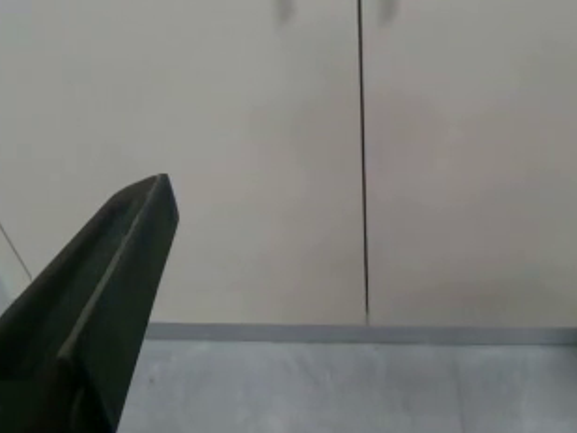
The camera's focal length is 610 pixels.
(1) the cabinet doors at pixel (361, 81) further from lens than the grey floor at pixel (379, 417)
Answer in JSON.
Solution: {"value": false}
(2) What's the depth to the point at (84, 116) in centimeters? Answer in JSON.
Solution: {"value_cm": 56.4}
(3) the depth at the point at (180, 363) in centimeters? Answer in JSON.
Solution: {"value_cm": 83.8}
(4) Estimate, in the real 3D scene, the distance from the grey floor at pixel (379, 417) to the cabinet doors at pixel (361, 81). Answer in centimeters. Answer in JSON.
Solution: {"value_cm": 44.1}
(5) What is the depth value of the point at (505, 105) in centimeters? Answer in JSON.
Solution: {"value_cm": 50.3}
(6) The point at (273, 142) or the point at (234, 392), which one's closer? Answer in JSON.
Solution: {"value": "point at (273, 142)"}
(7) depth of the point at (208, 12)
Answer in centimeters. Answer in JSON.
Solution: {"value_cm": 48.1}
